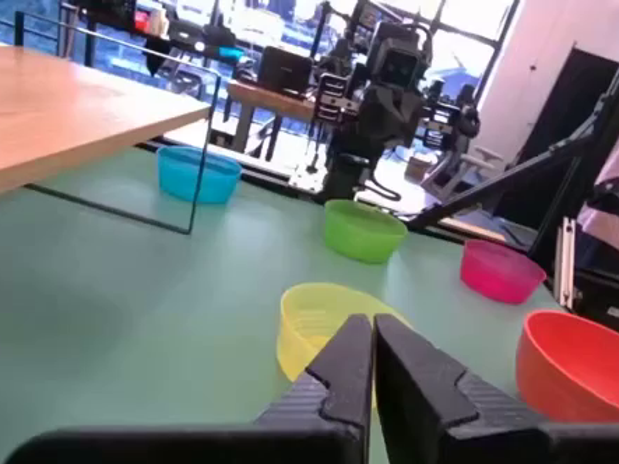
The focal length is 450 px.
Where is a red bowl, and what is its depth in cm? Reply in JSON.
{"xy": [572, 392], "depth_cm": 33.0}
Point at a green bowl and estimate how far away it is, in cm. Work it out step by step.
Pixel: (363, 232)
Endpoints: (326, 220), (398, 244)
Size in pixels = √((398 − 326)² + (244 − 220)²) = 76 px
Real size ≈ 10.1 cm
Distance from the camera = focal length × real size / size in pixels = 450 × 10.1 / 76 = 59.8 cm
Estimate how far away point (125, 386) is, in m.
0.290
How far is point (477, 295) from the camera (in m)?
0.605
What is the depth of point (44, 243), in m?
0.407
